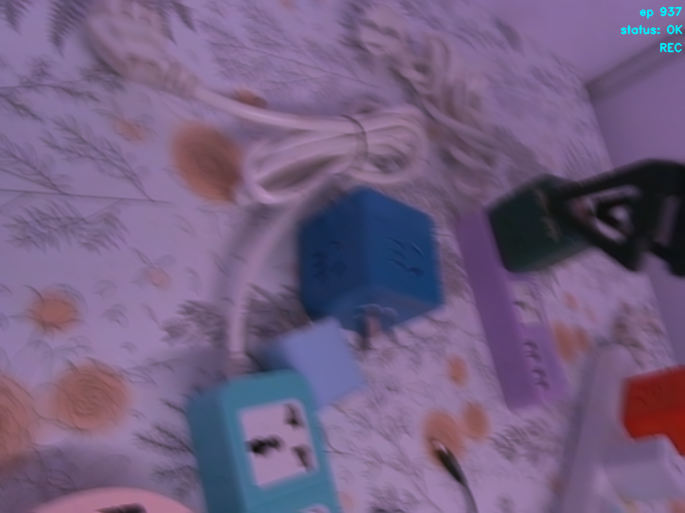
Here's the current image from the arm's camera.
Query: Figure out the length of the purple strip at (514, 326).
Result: close to 6.2 inches
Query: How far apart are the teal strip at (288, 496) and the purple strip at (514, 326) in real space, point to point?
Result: 9.4 inches or so.
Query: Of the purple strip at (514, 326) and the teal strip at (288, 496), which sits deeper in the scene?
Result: The purple strip is further away.
